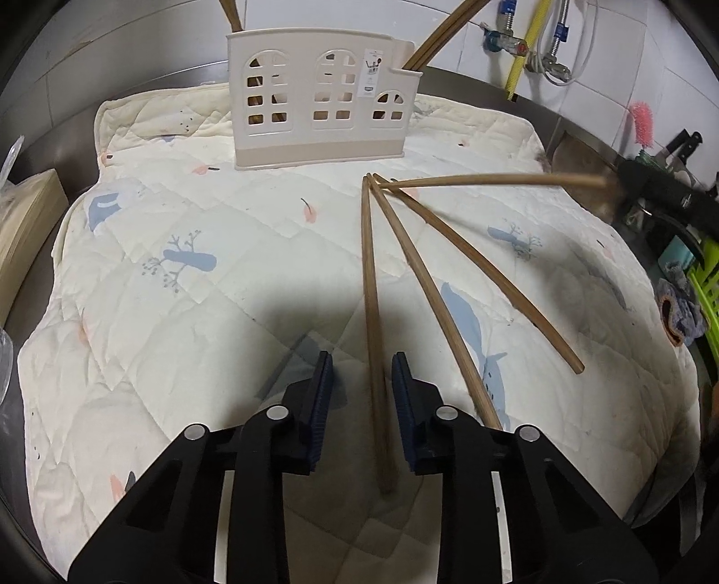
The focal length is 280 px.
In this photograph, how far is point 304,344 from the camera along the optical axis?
132 mm

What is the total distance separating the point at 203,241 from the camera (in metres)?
0.168

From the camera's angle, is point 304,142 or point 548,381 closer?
point 548,381

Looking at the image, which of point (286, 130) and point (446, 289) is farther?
point (286, 130)

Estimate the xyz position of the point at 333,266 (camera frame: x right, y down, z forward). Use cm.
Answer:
(-1.7, -1.5, 16.8)

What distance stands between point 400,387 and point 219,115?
0.344 m

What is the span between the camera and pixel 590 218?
0.992 ft

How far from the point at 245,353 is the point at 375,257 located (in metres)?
0.100

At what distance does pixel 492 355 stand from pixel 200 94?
379 mm

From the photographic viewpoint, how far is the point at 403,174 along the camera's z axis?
0.854ft

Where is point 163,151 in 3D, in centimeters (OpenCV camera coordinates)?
(-23.7, -16.6, 23.6)

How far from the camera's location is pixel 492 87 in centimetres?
34.2

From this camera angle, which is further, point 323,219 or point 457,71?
point 457,71

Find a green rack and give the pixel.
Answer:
[704,287]

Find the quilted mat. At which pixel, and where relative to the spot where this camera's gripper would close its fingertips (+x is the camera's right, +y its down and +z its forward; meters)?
[180, 269], offset (-0.116, -0.048, 0.019)

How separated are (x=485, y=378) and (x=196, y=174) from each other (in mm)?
296

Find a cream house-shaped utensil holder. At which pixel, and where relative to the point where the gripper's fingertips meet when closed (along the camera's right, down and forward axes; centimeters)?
(314,98), offset (-4.3, -20.9, 7.5)

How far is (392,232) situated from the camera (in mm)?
196

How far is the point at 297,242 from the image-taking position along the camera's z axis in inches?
7.02

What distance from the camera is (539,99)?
0.393m
